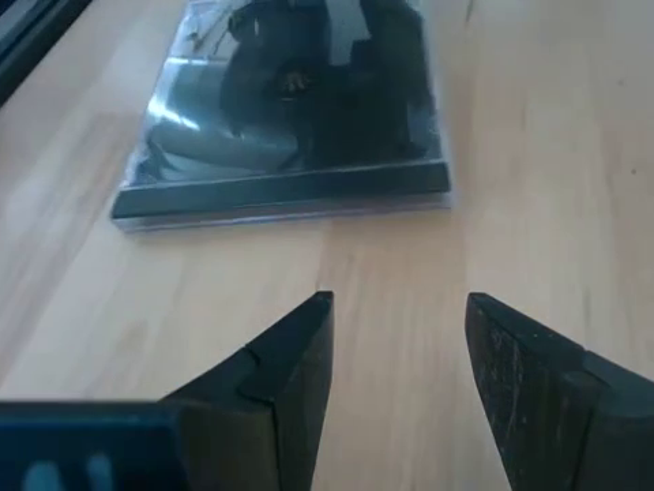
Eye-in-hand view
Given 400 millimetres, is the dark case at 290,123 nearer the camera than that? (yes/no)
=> yes
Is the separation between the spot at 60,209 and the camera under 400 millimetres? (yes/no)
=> yes
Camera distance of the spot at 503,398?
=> ~83 millimetres
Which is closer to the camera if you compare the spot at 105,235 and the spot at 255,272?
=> the spot at 255,272
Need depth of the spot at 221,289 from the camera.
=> ~152 millimetres
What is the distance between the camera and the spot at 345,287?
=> ~142 millimetres
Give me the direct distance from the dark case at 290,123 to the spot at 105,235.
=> ~83 millimetres
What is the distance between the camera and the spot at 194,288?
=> ~155 millimetres
